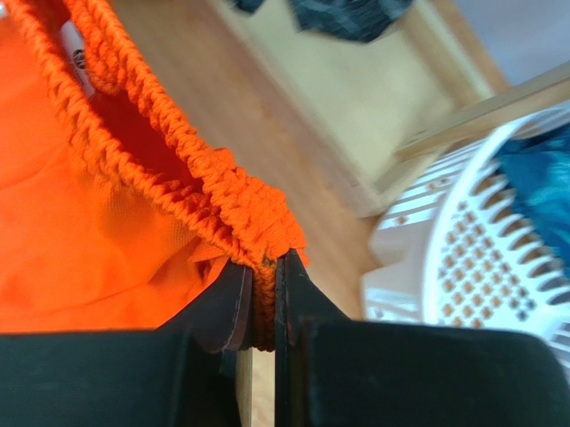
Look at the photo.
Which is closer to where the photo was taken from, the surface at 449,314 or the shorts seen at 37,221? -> shorts seen at 37,221
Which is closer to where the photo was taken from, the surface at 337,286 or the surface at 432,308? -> surface at 432,308
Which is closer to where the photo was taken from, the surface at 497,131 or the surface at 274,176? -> surface at 497,131
